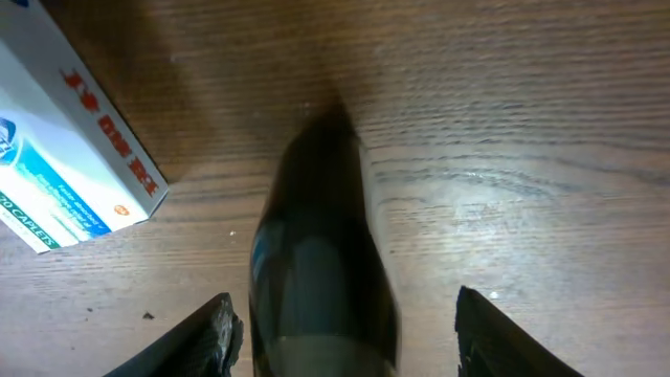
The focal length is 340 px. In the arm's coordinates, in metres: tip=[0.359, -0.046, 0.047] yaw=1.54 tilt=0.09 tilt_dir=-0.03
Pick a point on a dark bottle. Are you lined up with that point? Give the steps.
Dark bottle: pixel (321, 303)
Going straight down, the gripper lands at: (332, 204)
Error right in the image ≈ -0.002 m
Error up in the image ≈ 0.022 m (measured in the arm's xy plane; from this camera angle, the point appears below the landing spot)
Image right, in the arm's axes = (cos(yaw), sin(yaw)) = (cos(1.54), sin(1.54)) = (0.031, 1.000)
Image up, in the arm's axes = (-sin(yaw), cos(yaw)) = (-1.000, 0.031)
Move = error right · image right + error up · image up = -0.002 · (0.031, 1.000) + 0.022 · (-1.000, 0.031) = (-0.022, -0.001) m
Goal = tip + move = (0.359, -0.046) + (-0.022, -0.001) = (0.337, -0.047) m
Distance to move = √((-0.022)² + (-0.001)²) = 0.022 m
Lined up (within 0.02 m)? 0.022 ≥ 0.02, so no
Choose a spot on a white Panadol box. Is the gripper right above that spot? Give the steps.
White Panadol box: pixel (85, 186)
Going straight down, the gripper lands at: (332, 204)
Error right in the image ≈ -0.081 m
Error up in the image ≈ 0.023 m
Image right, in the arm's axes = (cos(yaw), sin(yaw)) = (cos(1.54), sin(1.54)) = (0.031, 1.000)
Image up, in the arm's axes = (-sin(yaw), cos(yaw)) = (-1.000, 0.031)
Move = error right · image right + error up · image up = -0.081 · (0.031, 1.000) + 0.023 · (-1.000, 0.031) = (-0.026, -0.080) m
Goal = tip + move = (0.359, -0.046) + (-0.026, -0.080) = (0.333, -0.126) m
Distance to move = √((-0.026)² + (-0.080)²) = 0.084 m
Lined up (within 0.02 m)? 0.084 ≥ 0.02, so no
